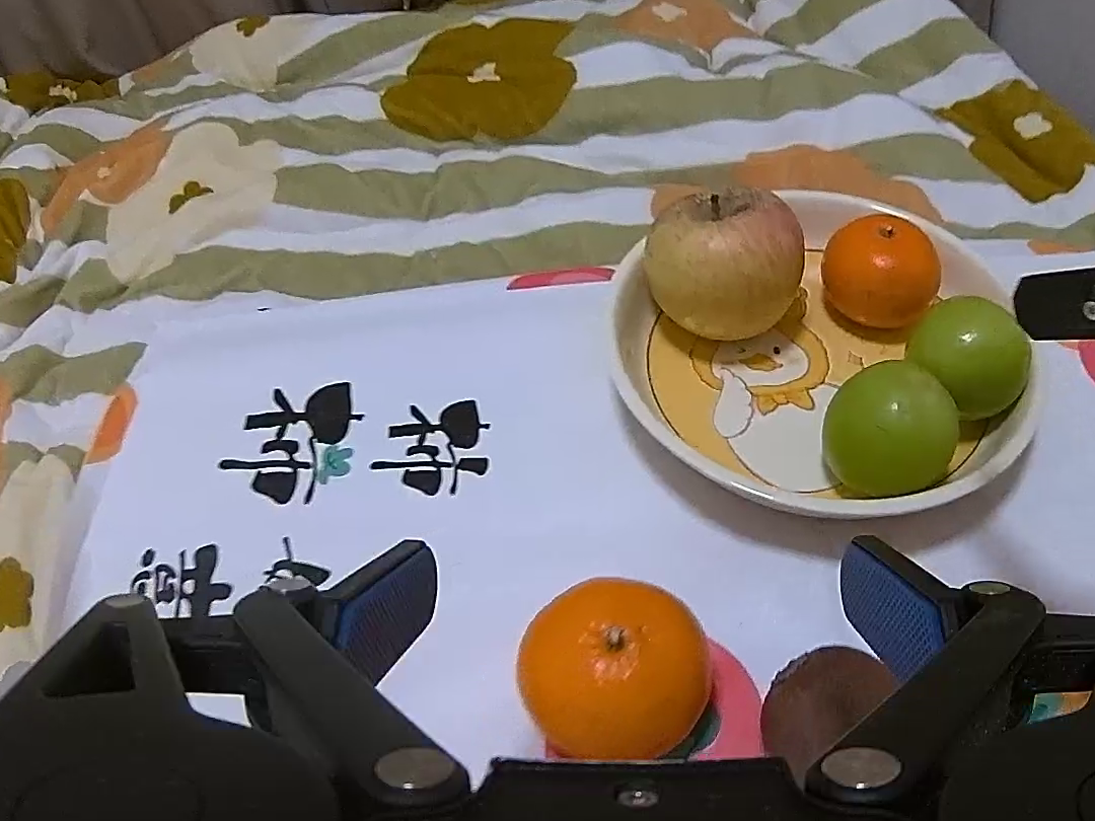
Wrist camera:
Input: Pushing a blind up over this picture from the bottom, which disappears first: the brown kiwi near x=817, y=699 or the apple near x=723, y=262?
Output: the brown kiwi
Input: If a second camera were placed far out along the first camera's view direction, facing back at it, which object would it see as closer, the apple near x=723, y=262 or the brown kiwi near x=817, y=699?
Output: the apple
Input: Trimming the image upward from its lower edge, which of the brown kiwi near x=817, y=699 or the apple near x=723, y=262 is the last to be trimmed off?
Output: the apple
